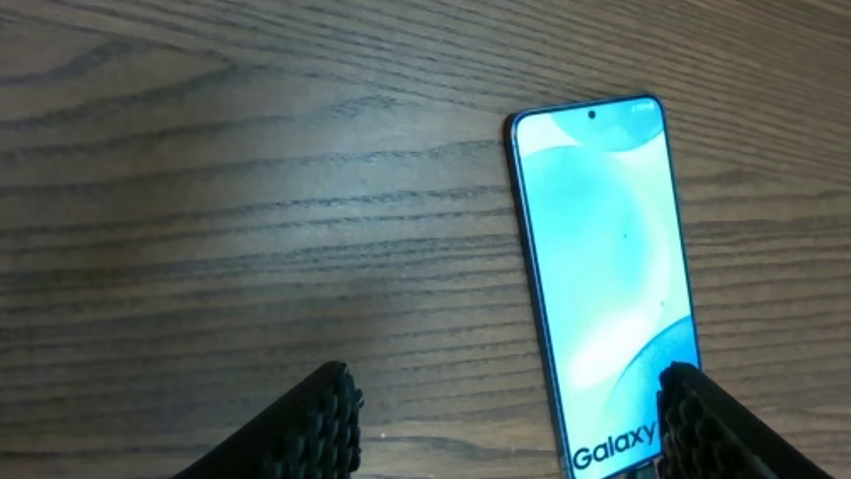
What's the distance from my viewpoint to the phone? Tell me briefly.
Looking through the camera, the phone is about 0.228 m away.

Please, the length of the phone? Tell me briefly.
The overall length of the phone works out to 0.159 m.

